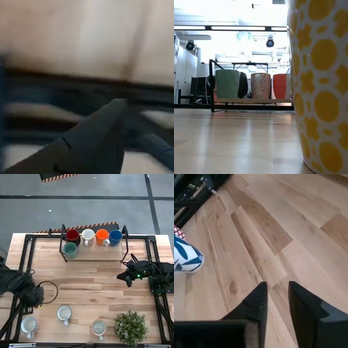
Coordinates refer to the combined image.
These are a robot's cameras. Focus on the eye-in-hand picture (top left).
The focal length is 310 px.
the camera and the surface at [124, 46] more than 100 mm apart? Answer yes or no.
yes
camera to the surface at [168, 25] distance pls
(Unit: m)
0.262 m
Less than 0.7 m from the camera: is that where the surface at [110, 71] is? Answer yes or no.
yes
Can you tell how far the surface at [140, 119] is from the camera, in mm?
245 mm
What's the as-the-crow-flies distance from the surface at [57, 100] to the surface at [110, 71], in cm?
5.3 cm
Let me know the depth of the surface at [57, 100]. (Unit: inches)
11.2 in
